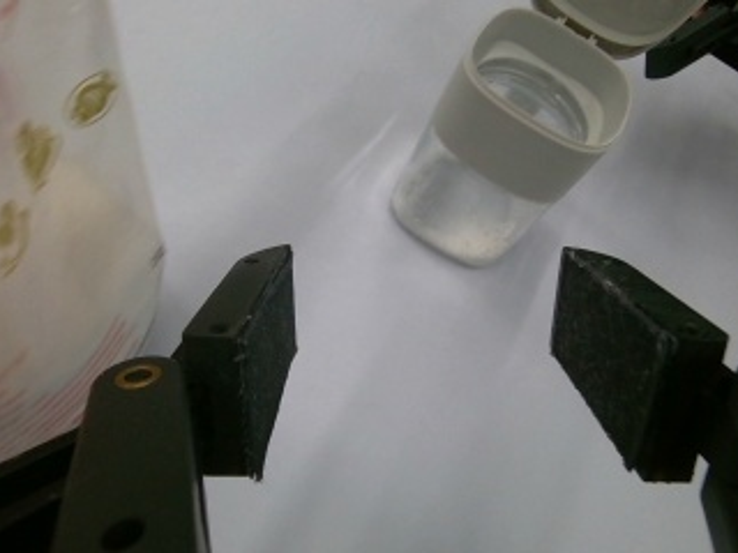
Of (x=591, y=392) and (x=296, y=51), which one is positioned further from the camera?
(x=296, y=51)

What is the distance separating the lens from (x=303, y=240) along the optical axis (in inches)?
10.22

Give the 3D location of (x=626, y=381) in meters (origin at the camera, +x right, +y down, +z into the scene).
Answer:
(0.043, 0.017, 0.082)

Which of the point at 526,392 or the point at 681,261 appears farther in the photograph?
the point at 681,261

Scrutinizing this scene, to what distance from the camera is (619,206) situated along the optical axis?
1.103 feet

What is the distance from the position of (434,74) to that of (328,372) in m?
0.228

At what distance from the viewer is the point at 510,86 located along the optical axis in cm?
24.9

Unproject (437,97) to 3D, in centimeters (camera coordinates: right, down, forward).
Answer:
(4.6, -12.2, 33.8)

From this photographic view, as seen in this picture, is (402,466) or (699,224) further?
(699,224)

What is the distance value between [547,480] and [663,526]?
6.3 centimetres

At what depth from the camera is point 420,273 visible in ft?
0.884

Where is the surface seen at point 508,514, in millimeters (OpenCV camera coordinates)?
(63, 107, 222)

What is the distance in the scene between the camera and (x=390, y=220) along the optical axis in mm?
280

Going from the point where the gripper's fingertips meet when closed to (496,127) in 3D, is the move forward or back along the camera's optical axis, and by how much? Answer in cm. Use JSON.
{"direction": "forward", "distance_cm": 8.7}

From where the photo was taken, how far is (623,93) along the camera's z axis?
0.223 m

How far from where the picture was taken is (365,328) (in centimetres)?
24.6

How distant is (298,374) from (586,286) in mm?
157

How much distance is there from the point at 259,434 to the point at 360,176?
225 millimetres

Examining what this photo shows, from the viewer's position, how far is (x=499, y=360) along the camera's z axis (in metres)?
0.257

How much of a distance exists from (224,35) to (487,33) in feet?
0.579

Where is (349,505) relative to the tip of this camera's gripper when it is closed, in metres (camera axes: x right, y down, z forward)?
(-0.020, 0.089, 0.095)

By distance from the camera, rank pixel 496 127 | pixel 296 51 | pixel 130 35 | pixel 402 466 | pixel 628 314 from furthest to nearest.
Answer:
pixel 296 51, pixel 130 35, pixel 402 466, pixel 496 127, pixel 628 314

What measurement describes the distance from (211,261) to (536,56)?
186 mm

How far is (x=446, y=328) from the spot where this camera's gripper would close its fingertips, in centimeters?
14.9

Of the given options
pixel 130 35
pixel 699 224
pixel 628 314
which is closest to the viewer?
pixel 628 314

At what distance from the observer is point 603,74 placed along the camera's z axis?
0.232 m

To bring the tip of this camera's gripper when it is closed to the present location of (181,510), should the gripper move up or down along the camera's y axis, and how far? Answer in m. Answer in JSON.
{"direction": "down", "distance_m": 0.017}
